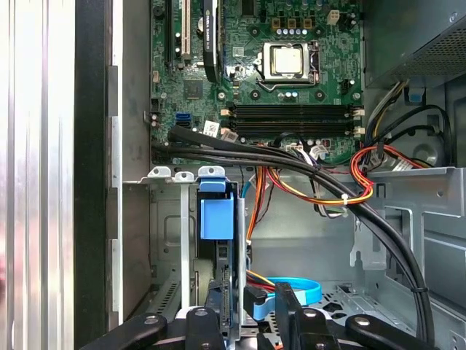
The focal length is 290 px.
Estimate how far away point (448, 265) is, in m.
0.264
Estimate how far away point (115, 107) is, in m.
0.179
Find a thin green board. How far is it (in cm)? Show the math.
Position in the image: (340, 47)
Edges: (152, 71), (360, 67)
Size in pixels = sqrt((360 - 152)**2 + (71 - 67)**2) = 208 px
True size ~ 24.3 cm
Distance = focal length * true size / size in pixels = 290 * 24.3 / 208 = 33.9 cm
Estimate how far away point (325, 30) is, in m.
0.337
